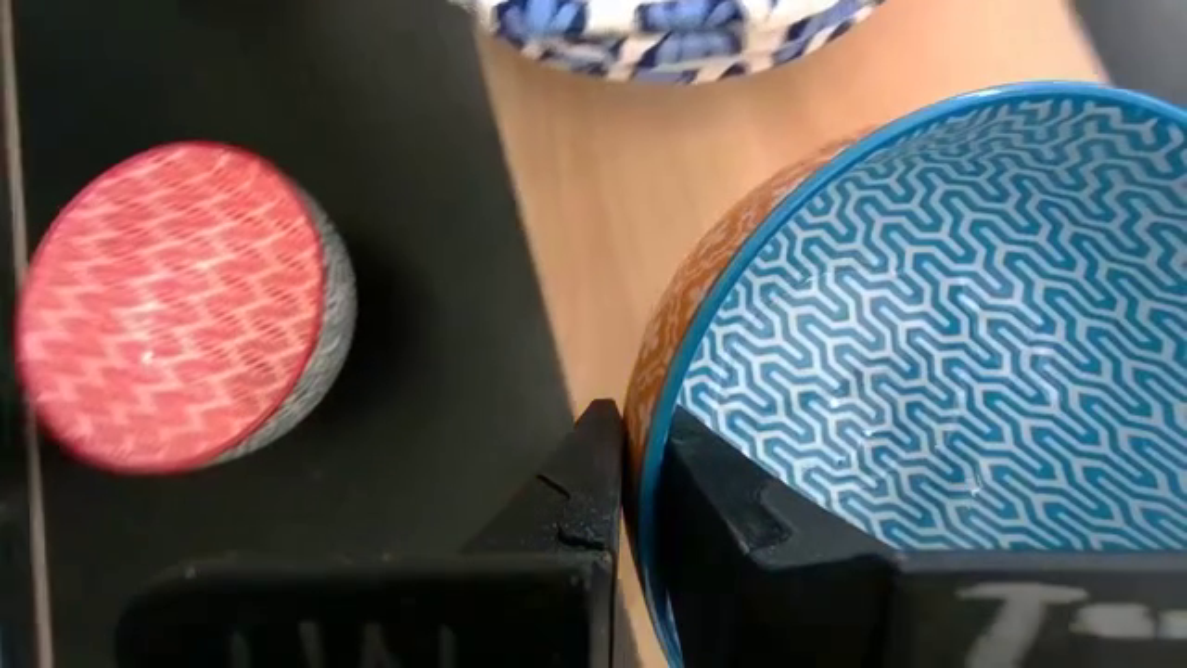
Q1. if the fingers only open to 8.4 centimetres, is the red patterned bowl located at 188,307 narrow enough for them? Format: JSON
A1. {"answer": false}

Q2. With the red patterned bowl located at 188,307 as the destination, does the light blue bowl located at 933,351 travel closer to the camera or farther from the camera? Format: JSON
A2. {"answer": "farther"}

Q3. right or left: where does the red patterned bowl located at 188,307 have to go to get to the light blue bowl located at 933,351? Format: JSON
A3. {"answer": "right"}

